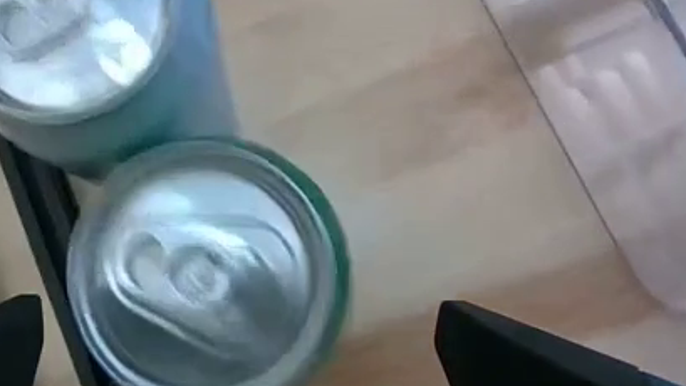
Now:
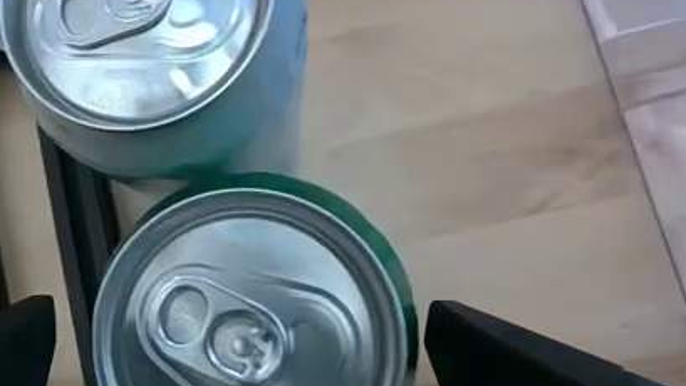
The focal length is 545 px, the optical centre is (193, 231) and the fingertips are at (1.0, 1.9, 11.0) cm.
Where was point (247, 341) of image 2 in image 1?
[201, 272]
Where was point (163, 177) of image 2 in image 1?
[112, 158]
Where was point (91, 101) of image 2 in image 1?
[39, 100]
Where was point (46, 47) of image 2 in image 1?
out of view
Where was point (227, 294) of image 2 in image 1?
[179, 236]
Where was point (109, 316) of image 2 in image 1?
[80, 273]
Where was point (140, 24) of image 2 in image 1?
[68, 26]
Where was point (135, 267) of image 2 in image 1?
[95, 230]
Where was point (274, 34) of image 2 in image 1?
[183, 20]
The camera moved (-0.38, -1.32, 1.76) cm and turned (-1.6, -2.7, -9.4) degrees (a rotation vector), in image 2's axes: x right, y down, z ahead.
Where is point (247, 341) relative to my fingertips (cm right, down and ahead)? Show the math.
Match in image 1: (201, 272)
Lens distortion: small
Without the rotation = (201, 272) rotated by (1.6, 2.7, 9.4) degrees = (221, 260)
Disparity in y = 260 − 341 = -81 px
Pixels from centre = 260 − 231 = 29 px
Depth = (focal length × move down − pixels from centre × move ahead) / disparity = (545 × (-1.32) − 29 × 1.76) / (-81) = (-719.4 − 51.04) / (-81) = -770.44 / (-81) = 9.5 cm
Right of the camera = (x − centre x) × depth / focal length = (247 − 193) × 9.5 / 545 = 0.9 cm
Down from the camera = (y − centre y) × depth / focal length = (341 − 231) × 9.5 / 545 = 1.9 cm
Offset = (right, down, depth) − fingertips = (0.9, 1.9, 9.5) − (1.0, 1.9, 11.0) = (-0.1, 0.0, -1.5) cm
Is that point where the fingertips would close? yes
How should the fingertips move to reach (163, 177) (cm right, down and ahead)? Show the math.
Match in image 1: (112, 158)
Lens distortion: small
Without the rotation = (112, 158) rotated by (1.6, 2.7, 9.4) degrees = (152, 133)
Disparity in y = 133 − 177 = -44 px
Pixels from centre = 133 − 231 = -98 px
Depth = (focal length × move down − pixels from centre × move ahead) / disparity = (545 × (-1.32) − (-98) × 1.76) / (-44) = (-719.4 − (-172.48)) / (-44) = -546.92 / (-44) = 12.4 cm
Right of the camera = (x − centre x) × depth / focal length = (163 − 193) × 12.4 / 545 = -0.7 cm
Down from the camera = (y − centre y) × depth / focal length = (177 − 231) × 12.4 / 545 = -1.2 cm
Offset = (right, down, depth) − fingertips = (-0.7, -1.2, 12.4) − (1.0, 1.9, 11.0) = (-1.7, -3.1, 1.4) cm
Is that point where the fingertips would close? no
